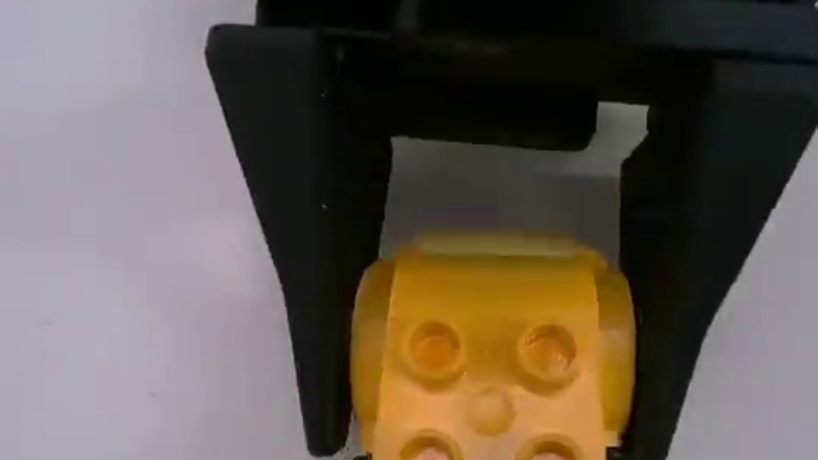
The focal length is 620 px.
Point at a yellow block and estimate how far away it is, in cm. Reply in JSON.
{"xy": [492, 357], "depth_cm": 9.1}
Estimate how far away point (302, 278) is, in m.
0.105
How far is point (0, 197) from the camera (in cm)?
16.5
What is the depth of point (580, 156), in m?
0.173
